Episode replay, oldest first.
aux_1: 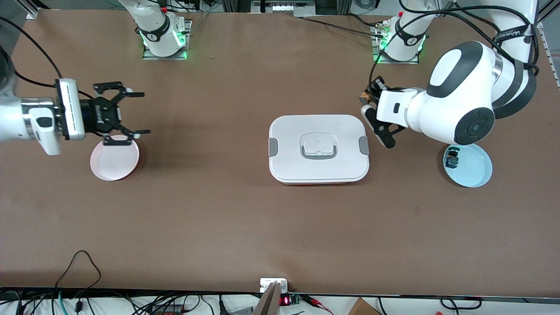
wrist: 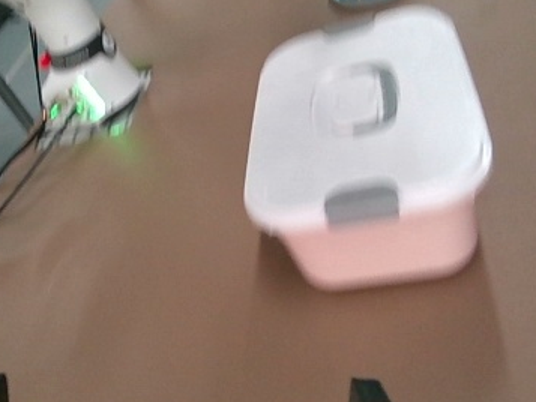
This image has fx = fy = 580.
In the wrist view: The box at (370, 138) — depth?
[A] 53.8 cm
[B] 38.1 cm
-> A
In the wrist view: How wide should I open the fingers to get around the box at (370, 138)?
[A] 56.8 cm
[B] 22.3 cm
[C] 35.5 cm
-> B
